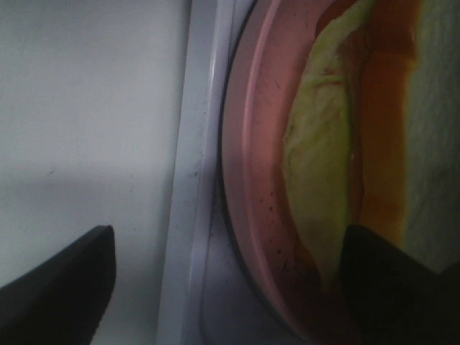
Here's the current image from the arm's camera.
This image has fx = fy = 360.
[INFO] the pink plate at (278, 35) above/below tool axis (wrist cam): up 2.6 in
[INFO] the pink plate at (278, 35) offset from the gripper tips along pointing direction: 2.7 in
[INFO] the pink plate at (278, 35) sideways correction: right 0.9 in
